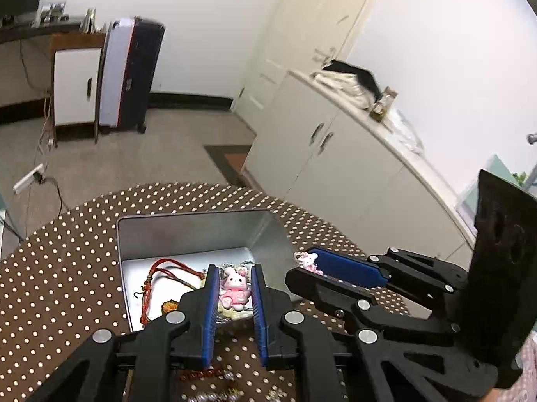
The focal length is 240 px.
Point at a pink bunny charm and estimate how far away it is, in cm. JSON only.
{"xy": [234, 292], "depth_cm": 11.8}
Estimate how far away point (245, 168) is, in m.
1.529
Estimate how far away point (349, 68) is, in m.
1.016
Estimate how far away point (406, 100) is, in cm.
98.2
